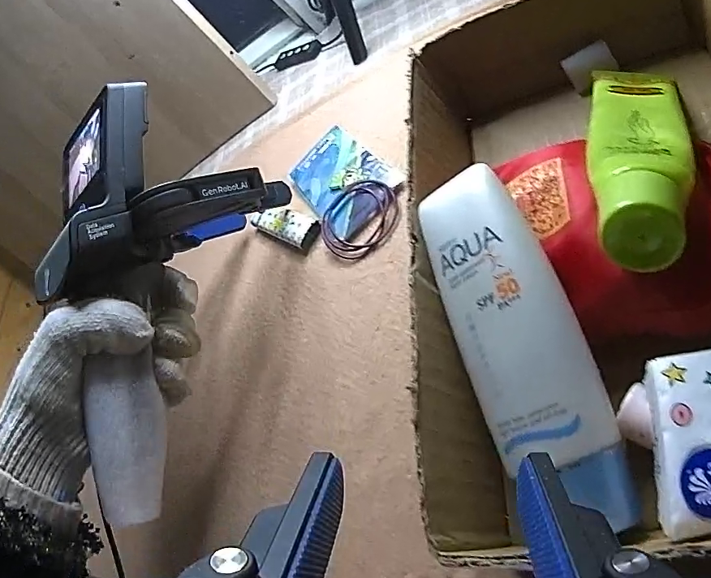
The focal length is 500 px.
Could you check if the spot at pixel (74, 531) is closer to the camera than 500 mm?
Yes

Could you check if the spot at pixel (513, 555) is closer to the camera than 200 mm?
Yes

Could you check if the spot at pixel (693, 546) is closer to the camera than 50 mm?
No

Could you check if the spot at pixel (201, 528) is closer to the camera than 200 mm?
No

